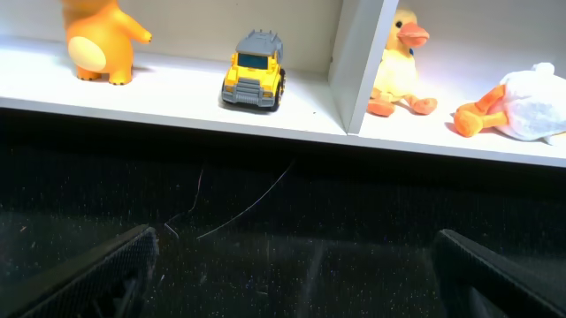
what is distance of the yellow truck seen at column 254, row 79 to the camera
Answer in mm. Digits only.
293
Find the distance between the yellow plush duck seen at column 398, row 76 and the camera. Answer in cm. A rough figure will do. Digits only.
35
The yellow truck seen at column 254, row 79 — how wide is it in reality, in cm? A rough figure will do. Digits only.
6
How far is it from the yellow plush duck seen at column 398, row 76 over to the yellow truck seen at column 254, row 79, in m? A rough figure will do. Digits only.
0.18
